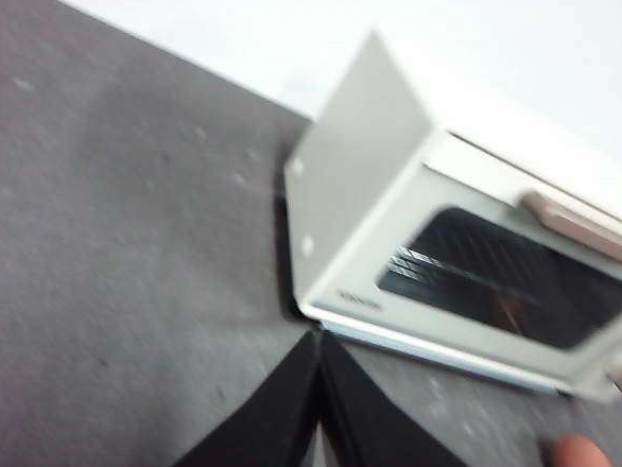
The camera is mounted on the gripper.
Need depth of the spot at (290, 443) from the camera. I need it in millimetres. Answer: 83 mm
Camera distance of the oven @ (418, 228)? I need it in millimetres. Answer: 324 mm
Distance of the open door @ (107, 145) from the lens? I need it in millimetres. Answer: No open door in view, so I can't say.
